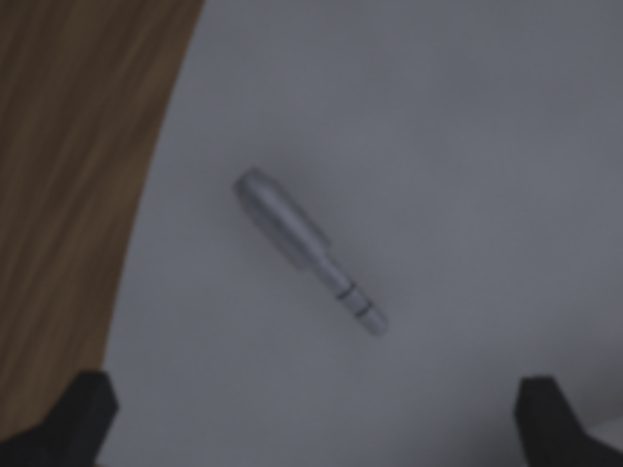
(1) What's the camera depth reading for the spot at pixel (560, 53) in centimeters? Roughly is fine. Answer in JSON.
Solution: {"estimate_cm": 13}
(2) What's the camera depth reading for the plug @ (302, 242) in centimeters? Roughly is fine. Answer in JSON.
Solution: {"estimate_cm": 15}
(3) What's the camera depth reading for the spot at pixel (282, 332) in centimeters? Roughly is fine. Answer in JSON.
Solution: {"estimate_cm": 17}
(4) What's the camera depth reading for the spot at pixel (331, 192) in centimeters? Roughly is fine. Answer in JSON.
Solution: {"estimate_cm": 15}
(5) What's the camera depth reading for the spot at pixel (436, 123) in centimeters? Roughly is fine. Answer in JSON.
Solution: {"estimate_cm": 14}
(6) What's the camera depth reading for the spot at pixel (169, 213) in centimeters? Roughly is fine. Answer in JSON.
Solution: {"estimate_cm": 16}
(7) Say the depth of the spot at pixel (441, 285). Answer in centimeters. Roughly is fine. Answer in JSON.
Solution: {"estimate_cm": 16}
